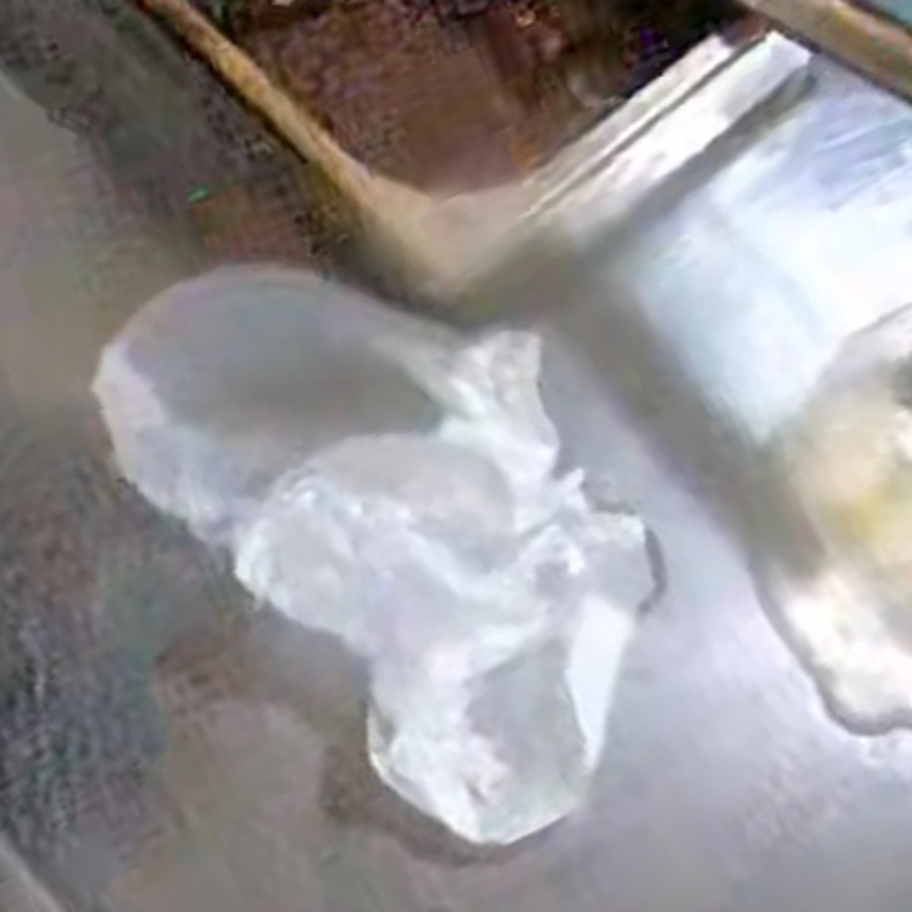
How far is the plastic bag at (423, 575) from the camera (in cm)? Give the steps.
Edge pixels: (157, 294), (582, 799)
True span ≈ 28.5 cm
Apparent span = √((582 - 157)² + (799 - 294)²) = 660 px
Focal length ≈ 1690 px
Distance from the camera = focal length × true span / apparent span = 1690 × 28.5 / 660 = 73.0 cm
